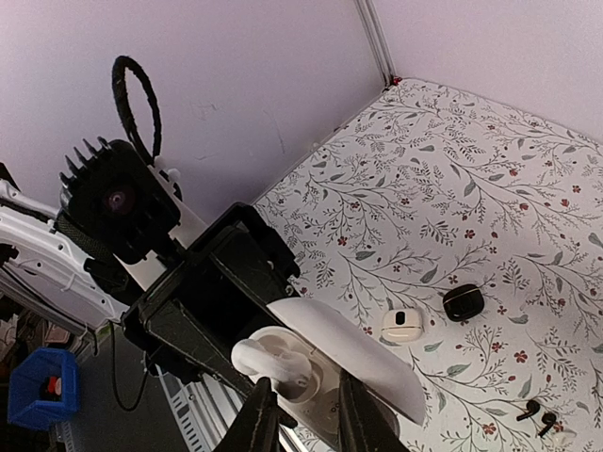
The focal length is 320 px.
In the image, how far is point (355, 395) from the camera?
7.7 cm

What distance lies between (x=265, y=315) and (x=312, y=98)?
2.158ft

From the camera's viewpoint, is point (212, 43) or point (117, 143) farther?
point (212, 43)

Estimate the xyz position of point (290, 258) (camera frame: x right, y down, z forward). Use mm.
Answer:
(-7, 20, 190)

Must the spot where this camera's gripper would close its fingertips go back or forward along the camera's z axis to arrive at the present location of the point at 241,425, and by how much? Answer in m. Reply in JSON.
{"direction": "back", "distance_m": 0.028}

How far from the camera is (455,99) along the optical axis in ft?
2.064

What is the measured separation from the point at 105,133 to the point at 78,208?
52.0 centimetres

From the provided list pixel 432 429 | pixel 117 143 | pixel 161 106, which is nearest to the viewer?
pixel 117 143

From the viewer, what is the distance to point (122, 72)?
0.138m

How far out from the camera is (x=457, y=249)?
0.437 meters

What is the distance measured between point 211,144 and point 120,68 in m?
0.522

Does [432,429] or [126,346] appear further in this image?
[126,346]

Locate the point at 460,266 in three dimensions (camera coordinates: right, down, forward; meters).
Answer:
(0.225, 0.060, 0.419)

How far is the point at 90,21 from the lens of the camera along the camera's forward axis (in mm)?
390

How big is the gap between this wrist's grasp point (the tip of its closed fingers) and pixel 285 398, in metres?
0.008

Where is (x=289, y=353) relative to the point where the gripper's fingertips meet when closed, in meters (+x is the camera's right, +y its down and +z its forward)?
(-0.006, -0.011, 0.004)

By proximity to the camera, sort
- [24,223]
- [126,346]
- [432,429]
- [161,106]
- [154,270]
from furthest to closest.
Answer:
[126,346] > [161,106] > [432,429] > [24,223] > [154,270]

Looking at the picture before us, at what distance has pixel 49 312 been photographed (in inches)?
21.83

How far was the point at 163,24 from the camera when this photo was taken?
46.7 cm

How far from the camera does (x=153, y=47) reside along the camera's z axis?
0.480 meters

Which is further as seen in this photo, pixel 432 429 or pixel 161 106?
pixel 161 106

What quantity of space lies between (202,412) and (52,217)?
0.368 metres

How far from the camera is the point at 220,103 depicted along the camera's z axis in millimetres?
612

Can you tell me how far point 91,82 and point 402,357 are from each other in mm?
661

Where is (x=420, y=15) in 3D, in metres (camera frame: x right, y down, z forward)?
(0.258, -0.455, 0.568)

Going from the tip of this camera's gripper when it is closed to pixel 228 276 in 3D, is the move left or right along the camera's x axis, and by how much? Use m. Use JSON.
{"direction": "left", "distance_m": 0.036}

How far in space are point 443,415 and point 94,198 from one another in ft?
1.318
